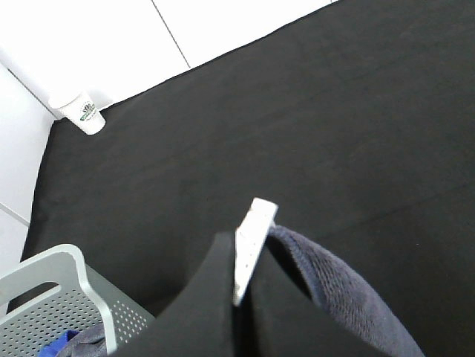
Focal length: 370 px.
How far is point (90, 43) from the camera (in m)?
0.895
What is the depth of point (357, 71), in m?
0.714
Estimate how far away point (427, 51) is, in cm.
67.4
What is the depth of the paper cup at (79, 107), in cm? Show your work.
Physical size: about 7.3 cm
Edges: (70, 120), (88, 96)
Size in the image = sqrt((88 - 70)^2 + (120 - 96)^2) = 30 px
Depth = focal length * physical size / size in the image = 370 * 7.3 / 30 = 90.0 cm
